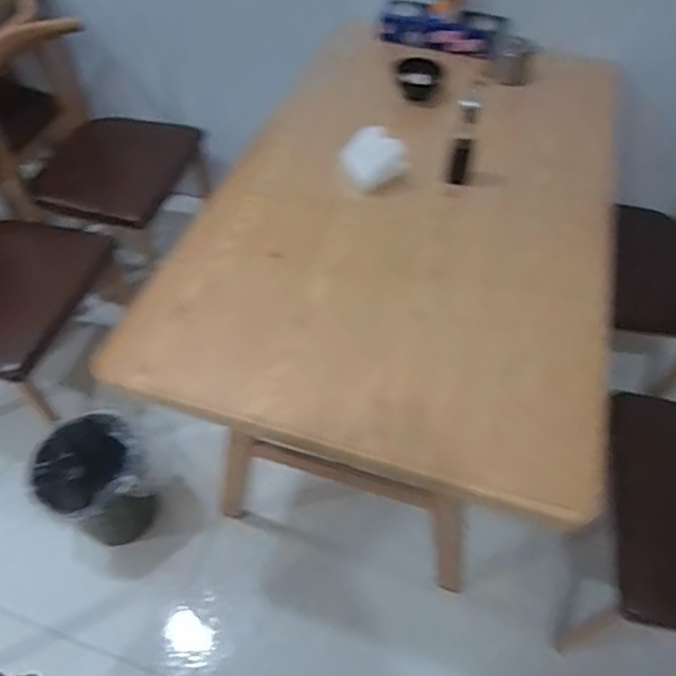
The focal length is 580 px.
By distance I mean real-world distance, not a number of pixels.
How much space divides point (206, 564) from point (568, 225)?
1.091 meters

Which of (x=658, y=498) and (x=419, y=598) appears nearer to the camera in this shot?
(x=658, y=498)

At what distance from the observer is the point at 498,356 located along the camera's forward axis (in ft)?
2.715

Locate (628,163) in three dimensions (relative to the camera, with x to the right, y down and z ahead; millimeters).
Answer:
(662, -397, 1311)

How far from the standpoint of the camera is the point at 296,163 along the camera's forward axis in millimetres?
1071

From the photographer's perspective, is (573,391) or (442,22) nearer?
(573,391)

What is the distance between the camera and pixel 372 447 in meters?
0.750

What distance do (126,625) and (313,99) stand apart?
3.964 ft

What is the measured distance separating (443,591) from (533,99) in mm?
1089

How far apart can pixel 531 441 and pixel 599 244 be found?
425 mm

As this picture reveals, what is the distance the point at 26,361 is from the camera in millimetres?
1205

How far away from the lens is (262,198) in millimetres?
1031

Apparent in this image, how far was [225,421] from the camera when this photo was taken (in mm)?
791

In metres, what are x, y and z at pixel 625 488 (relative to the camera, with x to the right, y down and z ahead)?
(0.602, 0.316, 1.206)

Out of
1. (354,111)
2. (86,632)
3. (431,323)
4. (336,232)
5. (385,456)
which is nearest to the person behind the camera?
(385,456)

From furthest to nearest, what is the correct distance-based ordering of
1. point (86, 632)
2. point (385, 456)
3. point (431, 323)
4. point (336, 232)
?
point (86, 632) → point (336, 232) → point (431, 323) → point (385, 456)

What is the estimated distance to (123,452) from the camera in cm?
129.6

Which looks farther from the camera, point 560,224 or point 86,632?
point 86,632

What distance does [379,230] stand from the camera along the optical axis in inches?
38.96

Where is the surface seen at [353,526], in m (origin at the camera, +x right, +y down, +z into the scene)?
(0.038, 0.457, 1.392)

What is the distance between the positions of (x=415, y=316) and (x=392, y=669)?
0.812 meters

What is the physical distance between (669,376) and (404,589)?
2.650 feet

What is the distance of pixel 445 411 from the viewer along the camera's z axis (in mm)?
765
